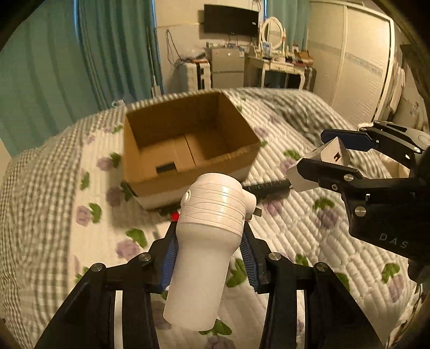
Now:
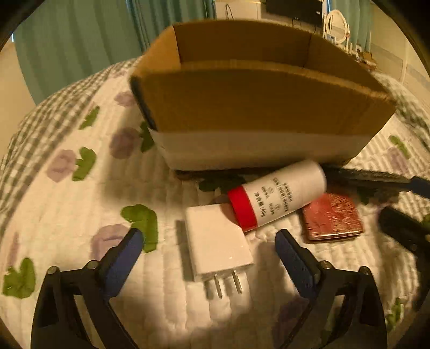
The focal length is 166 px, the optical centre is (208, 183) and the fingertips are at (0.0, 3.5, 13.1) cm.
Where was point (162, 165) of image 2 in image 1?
[138, 206]
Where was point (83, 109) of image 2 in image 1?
[77, 174]
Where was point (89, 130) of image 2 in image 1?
[87, 190]
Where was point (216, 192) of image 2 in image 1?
[168, 215]
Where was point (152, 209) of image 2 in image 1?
[140, 229]
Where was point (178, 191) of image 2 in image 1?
[149, 217]
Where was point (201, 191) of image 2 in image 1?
[161, 216]
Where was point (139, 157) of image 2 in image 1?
[125, 204]
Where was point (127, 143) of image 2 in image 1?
[116, 197]
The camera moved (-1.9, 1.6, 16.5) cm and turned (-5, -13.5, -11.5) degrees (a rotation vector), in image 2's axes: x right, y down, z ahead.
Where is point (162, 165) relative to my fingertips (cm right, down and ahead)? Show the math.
Match in image 1: (138, 206)
Lens distortion: too large to triangulate
Depth ≈ 16.4 cm
Right of the camera ≈ -4.8 cm
Down from the camera ≈ -1.9 cm
From the fingertips = (right, down, depth) − fingertips = (-4.8, -1.9, 16.4) − (0.0, 3.5, 13.1) = (-4.8, -5.4, 3.3) cm
Is that point where the fingertips would close? no
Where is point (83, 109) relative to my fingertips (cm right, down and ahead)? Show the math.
Match in image 1: (77, 174)
Lens distortion: too large to triangulate
Depth ≈ 18.5 cm
Right of the camera ≈ -19.6 cm
Down from the camera ≈ -11.7 cm
From the fingertips = (right, down, depth) − fingertips = (-19.6, -11.7, 18.5) − (0.0, 3.5, 13.1) = (-19.6, -15.2, 5.4) cm
Is that point where the fingertips would close? no
